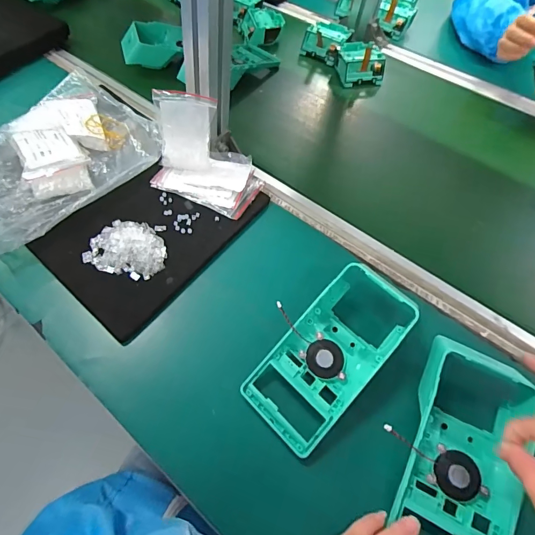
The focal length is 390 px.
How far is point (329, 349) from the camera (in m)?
0.352
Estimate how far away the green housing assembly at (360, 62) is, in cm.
70.1
